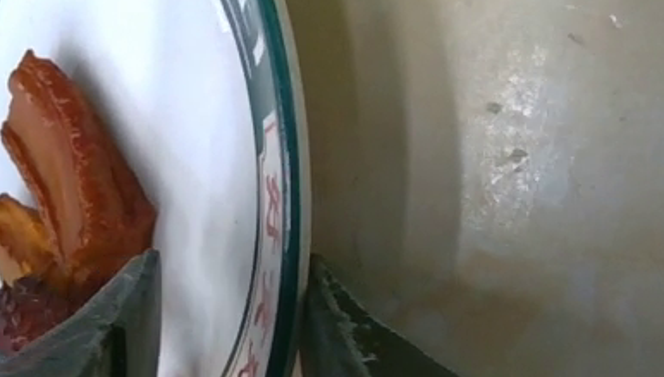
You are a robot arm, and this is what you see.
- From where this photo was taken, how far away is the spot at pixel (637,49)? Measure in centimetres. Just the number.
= 10.7
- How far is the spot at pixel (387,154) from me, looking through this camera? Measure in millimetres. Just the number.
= 138
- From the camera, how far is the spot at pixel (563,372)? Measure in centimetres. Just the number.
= 11.8
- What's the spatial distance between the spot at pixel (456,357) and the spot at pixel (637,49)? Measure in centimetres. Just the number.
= 5.8
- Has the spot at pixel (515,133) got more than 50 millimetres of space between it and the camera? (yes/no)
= Yes.
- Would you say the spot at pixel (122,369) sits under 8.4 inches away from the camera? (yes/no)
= Yes.
